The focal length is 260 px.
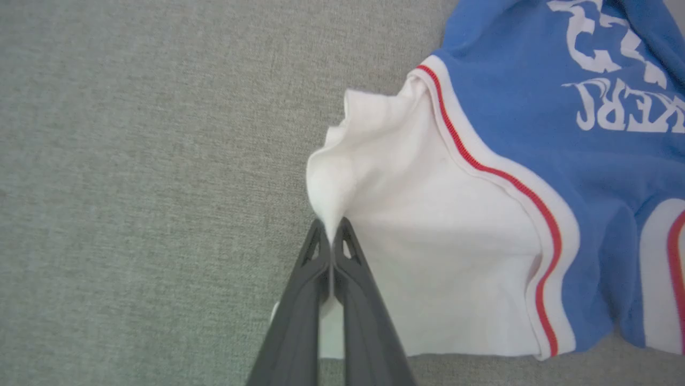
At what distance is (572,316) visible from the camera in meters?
0.130

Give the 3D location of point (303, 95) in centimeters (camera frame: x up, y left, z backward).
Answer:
(5.6, 2.0, -13.4)

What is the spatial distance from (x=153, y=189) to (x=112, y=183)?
0.058 feet

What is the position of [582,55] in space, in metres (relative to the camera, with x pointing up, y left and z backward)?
(0.108, -0.172, -0.180)

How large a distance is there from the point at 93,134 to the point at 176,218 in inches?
2.18

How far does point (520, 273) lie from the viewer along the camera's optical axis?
12.9 centimetres

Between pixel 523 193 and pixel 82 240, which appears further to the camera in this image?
pixel 523 193

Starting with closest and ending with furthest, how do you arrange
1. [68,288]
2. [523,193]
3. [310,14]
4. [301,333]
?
[301,333] → [68,288] → [523,193] → [310,14]

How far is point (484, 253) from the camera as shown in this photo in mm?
126

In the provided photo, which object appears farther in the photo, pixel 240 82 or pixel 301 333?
pixel 240 82

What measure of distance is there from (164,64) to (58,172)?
0.069 meters

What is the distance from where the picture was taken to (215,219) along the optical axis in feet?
0.374

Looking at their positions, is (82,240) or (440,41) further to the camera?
(440,41)

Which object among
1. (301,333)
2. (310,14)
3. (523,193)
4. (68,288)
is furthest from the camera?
(310,14)

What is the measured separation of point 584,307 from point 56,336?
24.2 centimetres

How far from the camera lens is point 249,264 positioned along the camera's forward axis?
0.113 meters

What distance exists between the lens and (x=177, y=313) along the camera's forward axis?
0.105m

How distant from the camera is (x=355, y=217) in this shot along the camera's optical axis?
11.9 cm

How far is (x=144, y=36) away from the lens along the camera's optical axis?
0.129 meters

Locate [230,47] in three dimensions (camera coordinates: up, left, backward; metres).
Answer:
(0.082, 0.059, -0.135)

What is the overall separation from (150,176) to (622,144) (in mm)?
270

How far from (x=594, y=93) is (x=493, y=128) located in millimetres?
90

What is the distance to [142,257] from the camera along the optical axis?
0.107 m
